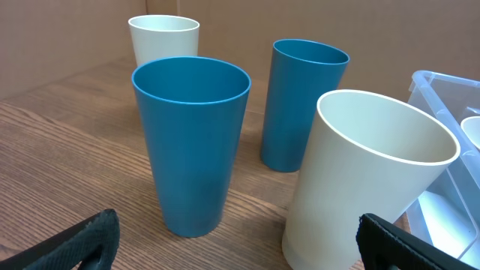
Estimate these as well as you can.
- Swinging the camera left or right: which one points it more away from the container @ column 444, row 212?
- left
- Which way, right or left, is the correct direction to pan the camera to centre the container @ column 444, row 212?
- right
